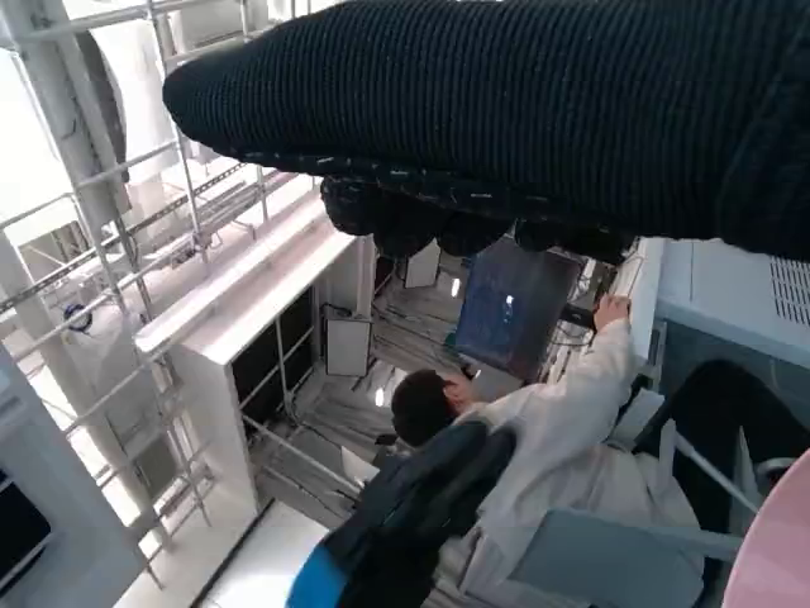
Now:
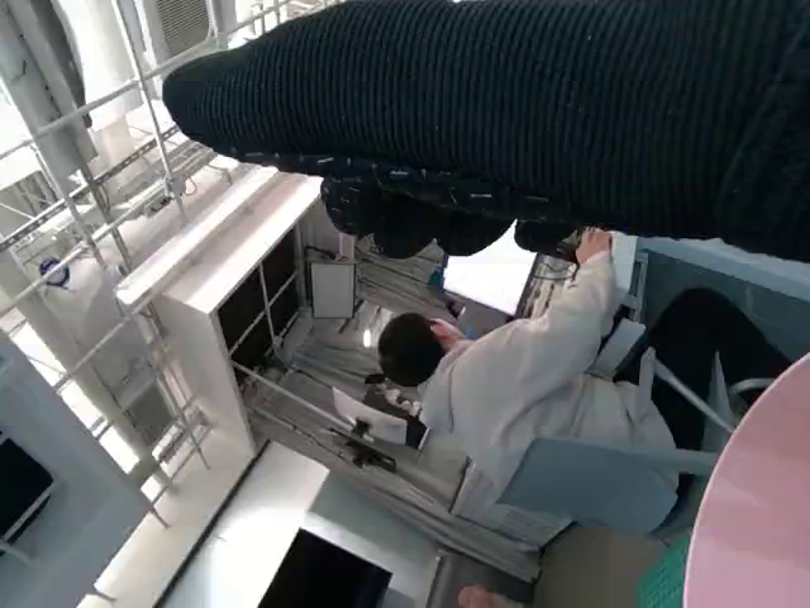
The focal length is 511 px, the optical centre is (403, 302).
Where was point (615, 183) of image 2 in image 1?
on the gripper
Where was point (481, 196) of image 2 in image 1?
on the gripper
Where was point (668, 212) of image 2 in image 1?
on the gripper
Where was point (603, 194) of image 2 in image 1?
on the gripper
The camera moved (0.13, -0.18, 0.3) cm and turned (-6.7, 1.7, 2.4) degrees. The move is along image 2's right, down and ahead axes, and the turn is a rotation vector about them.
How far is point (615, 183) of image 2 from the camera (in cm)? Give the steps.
Match in image 1: it moves with the camera, so can't triangulate
Depth by eye ≈ 6.5 cm
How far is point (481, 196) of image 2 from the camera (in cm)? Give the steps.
Match in image 1: it moves with the camera, so can't triangulate
Depth by eye ≈ 7.4 cm
